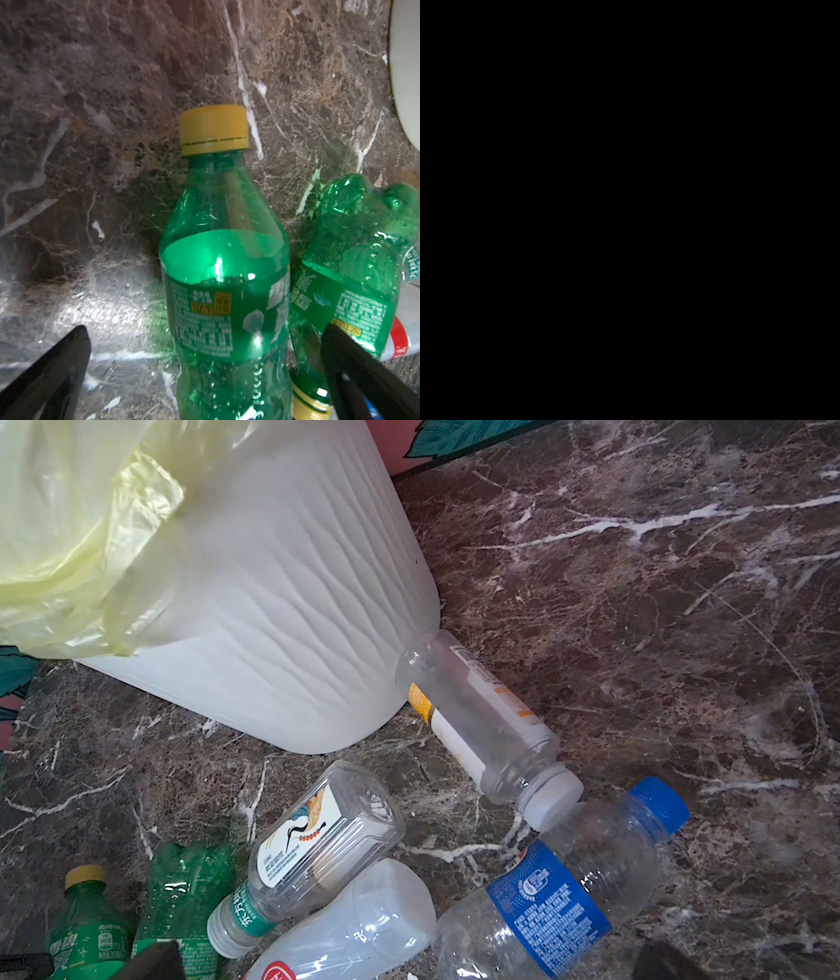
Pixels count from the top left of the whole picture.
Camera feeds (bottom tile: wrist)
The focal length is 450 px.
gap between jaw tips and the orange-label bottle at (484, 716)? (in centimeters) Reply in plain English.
About 20.8 centimetres from the orange-label bottle at (484, 716).
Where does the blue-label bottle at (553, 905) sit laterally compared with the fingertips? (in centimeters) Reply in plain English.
Looks like 7.9 centimetres to the right.
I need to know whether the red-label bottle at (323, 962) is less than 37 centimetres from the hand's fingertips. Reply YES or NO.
YES.
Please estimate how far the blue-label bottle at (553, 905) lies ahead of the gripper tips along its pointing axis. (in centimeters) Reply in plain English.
About 10.4 centimetres.
